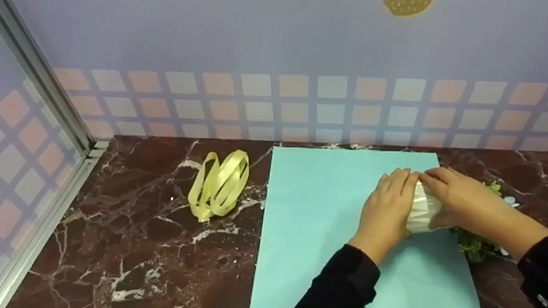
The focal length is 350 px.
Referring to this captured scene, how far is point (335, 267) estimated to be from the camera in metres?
0.46

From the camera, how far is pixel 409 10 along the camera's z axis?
1.900 ft

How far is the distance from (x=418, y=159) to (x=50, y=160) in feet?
2.65

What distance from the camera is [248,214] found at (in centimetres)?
68.6

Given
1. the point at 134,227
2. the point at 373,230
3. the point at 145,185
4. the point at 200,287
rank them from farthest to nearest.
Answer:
the point at 145,185
the point at 134,227
the point at 200,287
the point at 373,230

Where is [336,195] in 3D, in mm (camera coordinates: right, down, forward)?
(128, 83, 701)

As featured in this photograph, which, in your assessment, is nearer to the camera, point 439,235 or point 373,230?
point 373,230

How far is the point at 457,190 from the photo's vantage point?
48.9cm

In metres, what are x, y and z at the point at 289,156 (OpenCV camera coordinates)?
(0.036, 0.007, 0.786)

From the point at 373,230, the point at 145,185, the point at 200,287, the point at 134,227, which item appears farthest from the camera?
the point at 145,185

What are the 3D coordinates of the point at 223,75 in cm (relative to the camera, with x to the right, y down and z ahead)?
(-10.2, -16.0, 72.7)

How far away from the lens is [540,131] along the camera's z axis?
2.353 ft

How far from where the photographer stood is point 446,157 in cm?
75.8

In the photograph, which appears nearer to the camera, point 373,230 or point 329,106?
point 373,230

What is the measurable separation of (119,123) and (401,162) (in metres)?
0.66

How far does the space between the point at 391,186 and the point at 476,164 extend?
1.036 ft

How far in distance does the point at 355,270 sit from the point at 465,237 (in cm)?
24.6

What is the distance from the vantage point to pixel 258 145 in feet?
2.70

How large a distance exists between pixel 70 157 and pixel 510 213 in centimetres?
89.9

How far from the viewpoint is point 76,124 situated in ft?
2.77

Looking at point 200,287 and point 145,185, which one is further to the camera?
point 145,185

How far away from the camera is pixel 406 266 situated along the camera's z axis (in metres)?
0.59

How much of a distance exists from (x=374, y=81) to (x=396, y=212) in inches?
11.26
